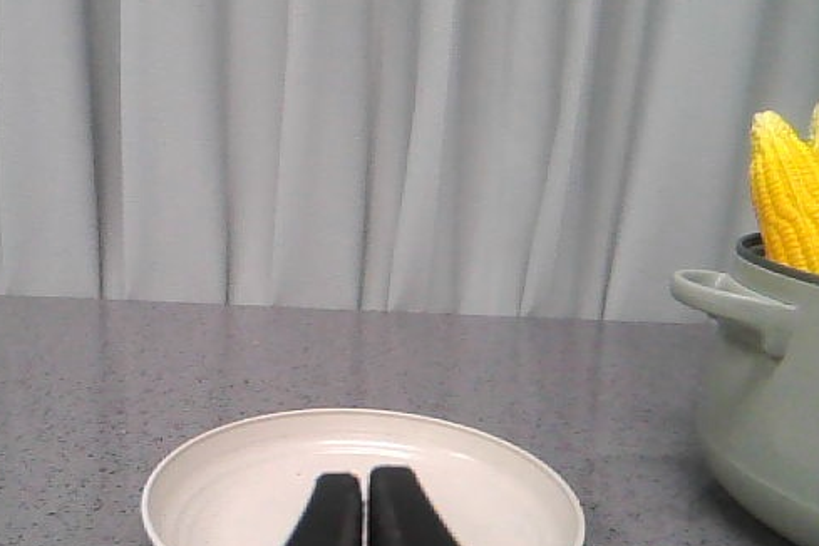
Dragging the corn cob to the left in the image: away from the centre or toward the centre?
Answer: toward the centre
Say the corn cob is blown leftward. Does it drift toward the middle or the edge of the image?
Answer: the middle
